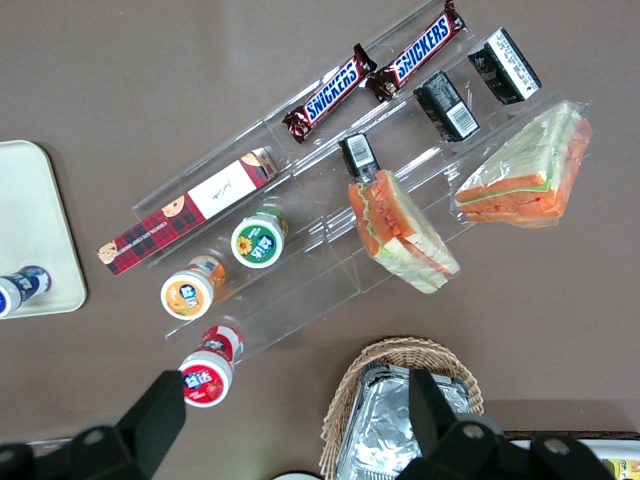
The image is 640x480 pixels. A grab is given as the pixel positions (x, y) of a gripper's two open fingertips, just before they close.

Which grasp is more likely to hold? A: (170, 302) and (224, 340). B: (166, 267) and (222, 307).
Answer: B

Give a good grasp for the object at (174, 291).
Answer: [[170, 266], [218, 308]]

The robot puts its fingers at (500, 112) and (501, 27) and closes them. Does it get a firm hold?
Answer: No

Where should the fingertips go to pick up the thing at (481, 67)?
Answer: [[478, 97], [524, 44]]

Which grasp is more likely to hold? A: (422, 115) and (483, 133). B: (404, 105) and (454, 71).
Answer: B

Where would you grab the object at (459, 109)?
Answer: [[419, 132], [468, 86]]

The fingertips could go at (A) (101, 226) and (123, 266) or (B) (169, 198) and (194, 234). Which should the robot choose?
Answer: B

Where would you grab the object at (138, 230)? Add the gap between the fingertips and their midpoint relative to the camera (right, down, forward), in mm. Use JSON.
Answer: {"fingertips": [[173, 194], [194, 236]], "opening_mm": 60, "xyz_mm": [-182, -32, 499]}

